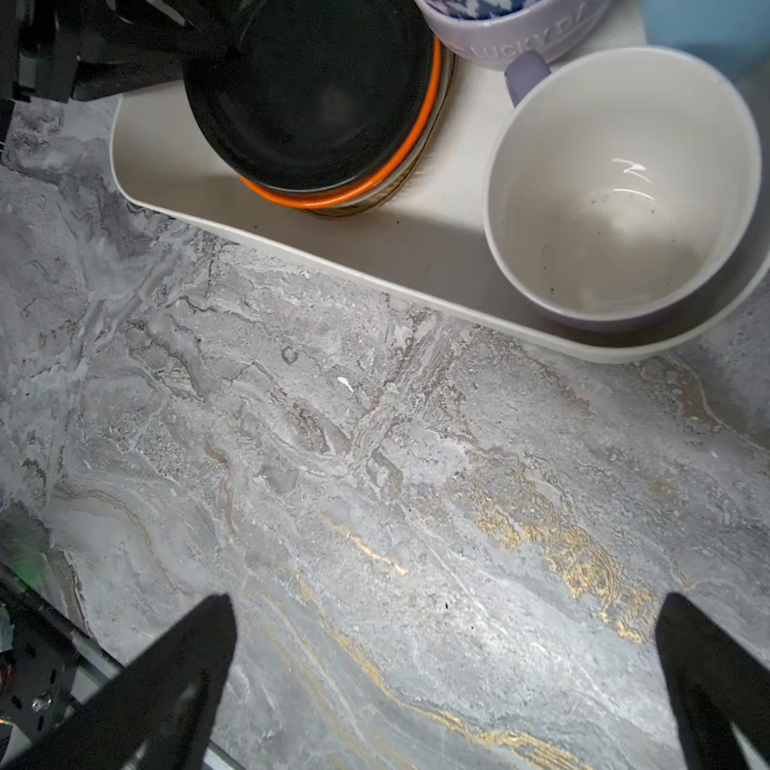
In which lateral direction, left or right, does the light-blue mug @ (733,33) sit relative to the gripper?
Right.
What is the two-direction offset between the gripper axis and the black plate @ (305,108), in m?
0.09 meters to the left, 0.11 meters up.
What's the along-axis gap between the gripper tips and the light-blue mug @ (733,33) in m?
About 0.15 meters.
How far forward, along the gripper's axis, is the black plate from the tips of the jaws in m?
About 0.26 meters.
